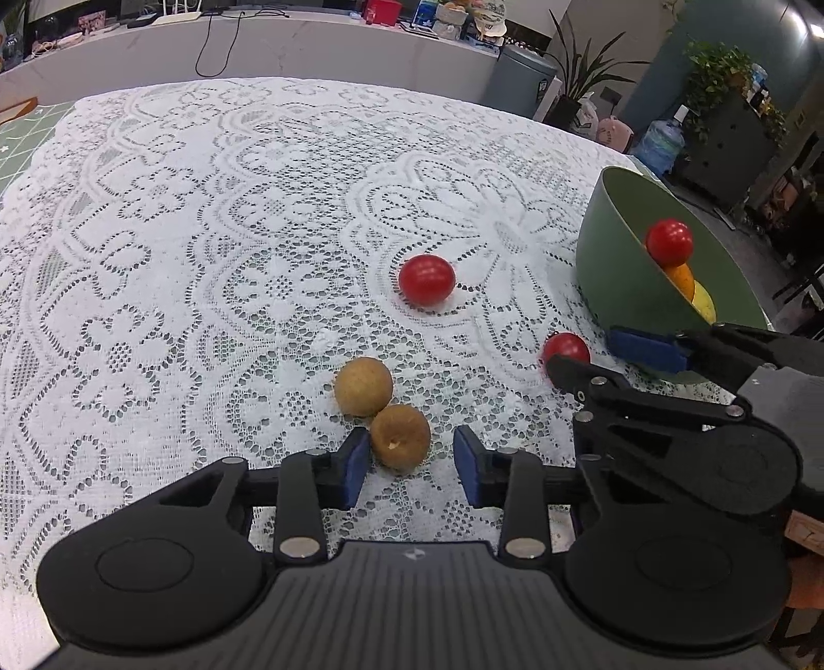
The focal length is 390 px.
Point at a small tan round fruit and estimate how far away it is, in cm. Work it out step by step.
Pixel: (401, 436)
Opposite edges: (400, 404), (400, 471)
Apparent span = 471 - 404 = 67 px
Actual span ≈ 2.8 cm
Depth = focal length · actual span / apparent span = 390 · 2.8 / 67 = 16.3 cm
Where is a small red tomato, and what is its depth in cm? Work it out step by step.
Pixel: (425, 278)
Opposite edges: (400, 290), (452, 269)
Apparent span = √((452 - 400)² + (290 - 269)²) = 56 px
Actual span ≈ 3.3 cm
Depth = focal length · actual span / apparent span = 390 · 3.3 / 56 = 23.0 cm
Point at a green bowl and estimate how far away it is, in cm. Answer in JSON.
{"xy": [624, 289], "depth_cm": 21.7}
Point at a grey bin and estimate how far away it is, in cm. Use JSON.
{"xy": [521, 75], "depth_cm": 126.7}
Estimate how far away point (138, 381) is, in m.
0.151
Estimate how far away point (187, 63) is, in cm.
102.1
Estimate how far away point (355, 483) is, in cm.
11.3
